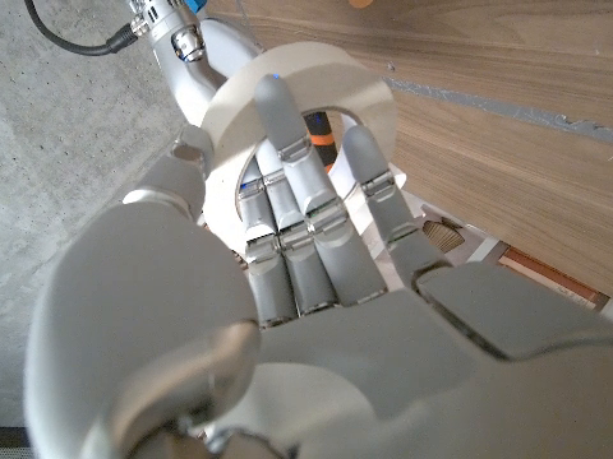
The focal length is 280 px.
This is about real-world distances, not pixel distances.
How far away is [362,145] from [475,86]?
1.213 feet

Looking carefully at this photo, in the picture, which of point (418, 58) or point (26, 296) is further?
point (26, 296)

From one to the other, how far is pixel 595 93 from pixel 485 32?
0.394 ft

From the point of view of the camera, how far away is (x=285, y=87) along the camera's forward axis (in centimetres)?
11.6

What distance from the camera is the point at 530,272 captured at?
1.823 ft

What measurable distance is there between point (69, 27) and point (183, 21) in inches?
26.37

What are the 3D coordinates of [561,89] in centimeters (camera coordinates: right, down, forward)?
(26.6, -13.7, 35.8)

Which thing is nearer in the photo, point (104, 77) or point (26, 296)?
point (104, 77)

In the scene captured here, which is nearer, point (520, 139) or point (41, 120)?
point (520, 139)

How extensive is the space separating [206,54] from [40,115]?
73.3 centimetres

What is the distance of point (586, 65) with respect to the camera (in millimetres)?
329

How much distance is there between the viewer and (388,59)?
0.483m

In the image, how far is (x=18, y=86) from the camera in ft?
1.933

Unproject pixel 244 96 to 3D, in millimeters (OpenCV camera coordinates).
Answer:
(-27, -51, 118)

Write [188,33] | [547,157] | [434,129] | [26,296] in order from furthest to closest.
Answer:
[26,296]
[434,129]
[547,157]
[188,33]

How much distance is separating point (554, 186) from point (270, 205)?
46.5cm

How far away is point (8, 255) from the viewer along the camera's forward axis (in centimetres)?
71.6

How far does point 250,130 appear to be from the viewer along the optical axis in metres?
0.123

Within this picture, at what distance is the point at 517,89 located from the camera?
388mm

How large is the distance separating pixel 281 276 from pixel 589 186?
0.463 metres

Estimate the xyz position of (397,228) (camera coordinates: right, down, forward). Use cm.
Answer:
(3.5, 0.0, 12.1)

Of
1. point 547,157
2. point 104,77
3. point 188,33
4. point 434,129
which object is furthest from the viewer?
point 104,77

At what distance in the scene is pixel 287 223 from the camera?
0.400 ft
